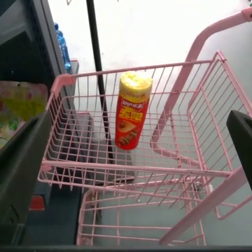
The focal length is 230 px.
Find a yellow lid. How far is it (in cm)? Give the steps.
Location: (137, 84)
Edges: (121, 80), (151, 83)
Apparent span = √((151 - 121)² + (83 - 80)²) = 30 px
Actual span ≈ 6.3 cm
Depth = focal length · actual span / apparent span = 230 · 6.3 / 30 = 48.3 cm
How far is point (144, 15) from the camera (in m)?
2.579
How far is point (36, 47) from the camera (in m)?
0.584
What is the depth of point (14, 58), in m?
0.601
